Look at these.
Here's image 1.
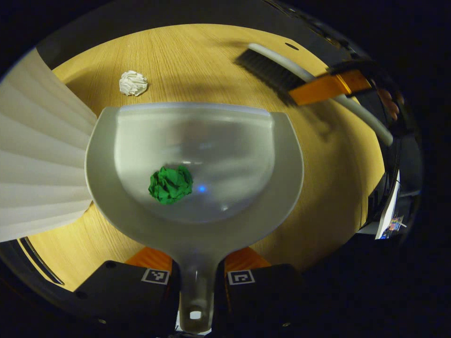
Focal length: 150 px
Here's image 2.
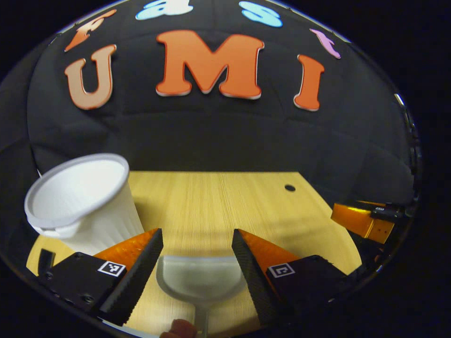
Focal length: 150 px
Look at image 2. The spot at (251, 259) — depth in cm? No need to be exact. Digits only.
8
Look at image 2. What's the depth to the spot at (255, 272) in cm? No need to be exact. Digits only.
7
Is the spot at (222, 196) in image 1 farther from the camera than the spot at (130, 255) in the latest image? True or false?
true
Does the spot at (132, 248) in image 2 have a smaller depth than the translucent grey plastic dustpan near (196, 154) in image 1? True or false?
true
